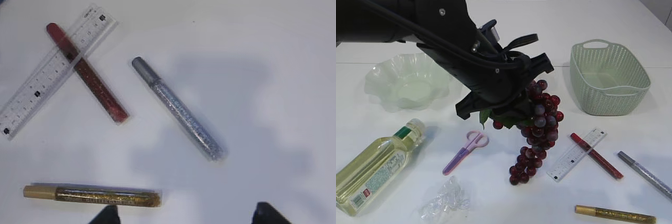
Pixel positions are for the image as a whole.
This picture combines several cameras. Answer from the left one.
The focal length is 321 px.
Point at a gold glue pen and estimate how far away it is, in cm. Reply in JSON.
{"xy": [94, 194], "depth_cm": 30.0}
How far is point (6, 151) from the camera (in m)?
0.327
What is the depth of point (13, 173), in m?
0.322
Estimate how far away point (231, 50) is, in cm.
32.2
